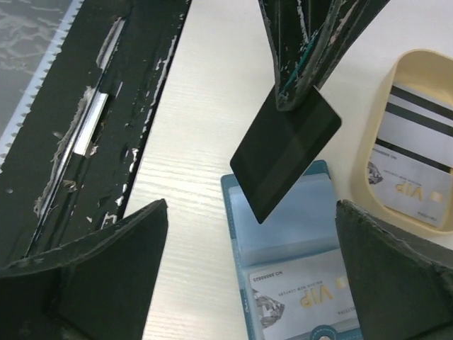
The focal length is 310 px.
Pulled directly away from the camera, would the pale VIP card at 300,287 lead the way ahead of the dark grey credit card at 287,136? yes
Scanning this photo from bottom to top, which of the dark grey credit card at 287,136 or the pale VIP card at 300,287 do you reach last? the dark grey credit card
